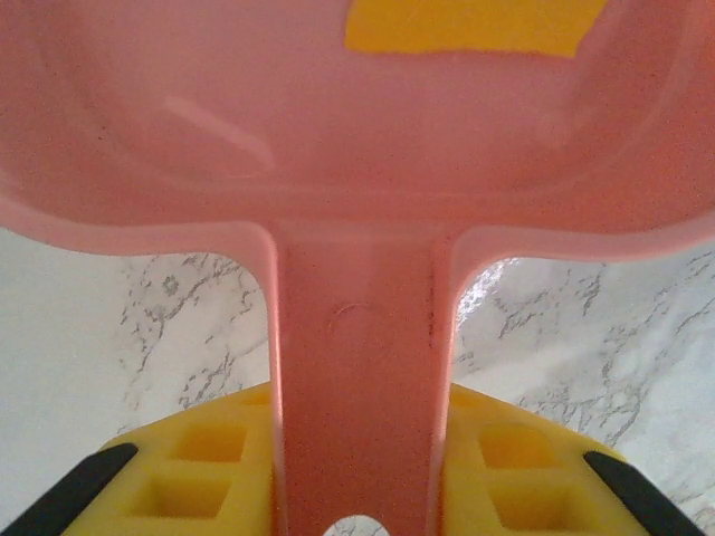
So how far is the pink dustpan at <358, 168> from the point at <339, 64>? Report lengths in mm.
21 millimeters.
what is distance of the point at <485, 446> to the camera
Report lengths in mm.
68 millimeters.
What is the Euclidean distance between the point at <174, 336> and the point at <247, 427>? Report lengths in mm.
64 millimeters.
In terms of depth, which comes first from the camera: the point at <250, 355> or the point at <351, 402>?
The point at <351, 402>.
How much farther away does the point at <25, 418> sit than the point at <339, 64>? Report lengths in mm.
43 millimeters.
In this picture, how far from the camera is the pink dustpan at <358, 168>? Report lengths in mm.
95 millimeters.
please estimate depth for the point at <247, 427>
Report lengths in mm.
69 millimeters.
